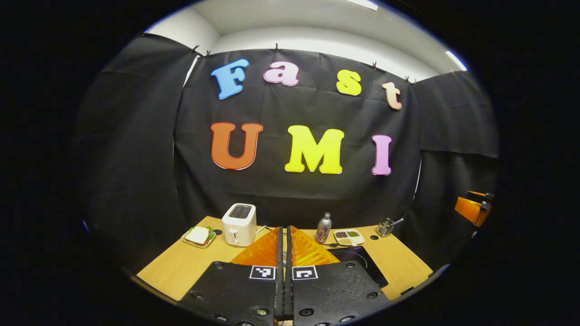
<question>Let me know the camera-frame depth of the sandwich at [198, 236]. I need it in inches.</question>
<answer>Around 18.3 inches.</answer>
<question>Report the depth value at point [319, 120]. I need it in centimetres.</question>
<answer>Approximately 76.0 centimetres.</answer>
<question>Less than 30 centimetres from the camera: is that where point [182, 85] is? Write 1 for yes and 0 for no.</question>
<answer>0</answer>
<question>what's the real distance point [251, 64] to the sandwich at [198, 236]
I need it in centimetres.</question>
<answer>Just about 109.7 centimetres.</answer>
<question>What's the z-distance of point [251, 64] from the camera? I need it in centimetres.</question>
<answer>Somewhere near 67.3 centimetres.</answer>
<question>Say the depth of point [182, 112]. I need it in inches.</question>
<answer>I'd say 26.3 inches.</answer>
